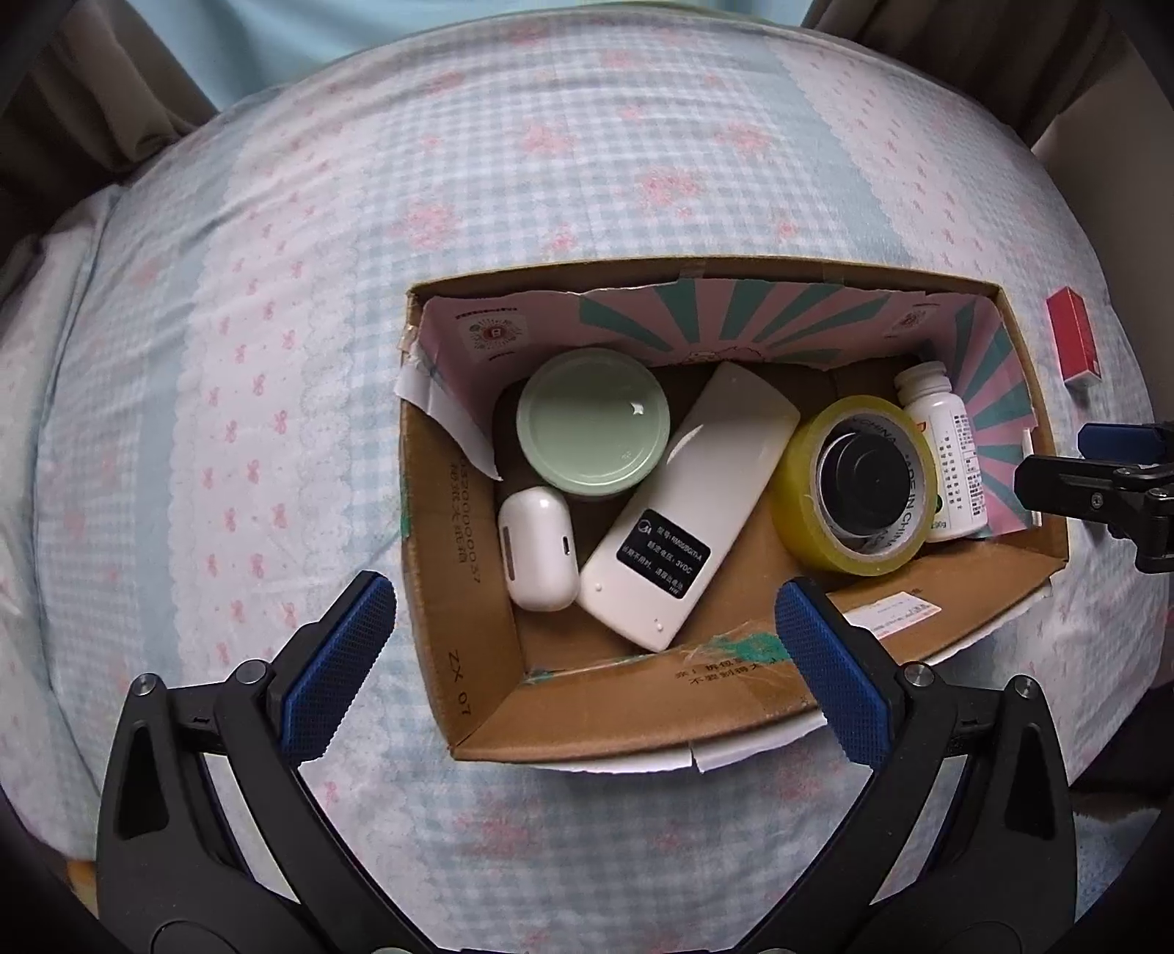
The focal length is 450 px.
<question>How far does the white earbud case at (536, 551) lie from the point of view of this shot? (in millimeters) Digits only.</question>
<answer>209</answer>
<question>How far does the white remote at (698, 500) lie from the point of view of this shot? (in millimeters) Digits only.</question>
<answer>224</answer>
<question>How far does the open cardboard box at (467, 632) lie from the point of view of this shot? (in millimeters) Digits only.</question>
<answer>166</answer>
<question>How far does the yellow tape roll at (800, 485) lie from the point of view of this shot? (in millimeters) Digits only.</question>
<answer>208</answer>
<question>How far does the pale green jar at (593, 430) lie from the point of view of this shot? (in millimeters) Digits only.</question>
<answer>208</answer>
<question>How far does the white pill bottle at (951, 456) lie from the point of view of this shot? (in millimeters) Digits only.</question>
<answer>200</answer>
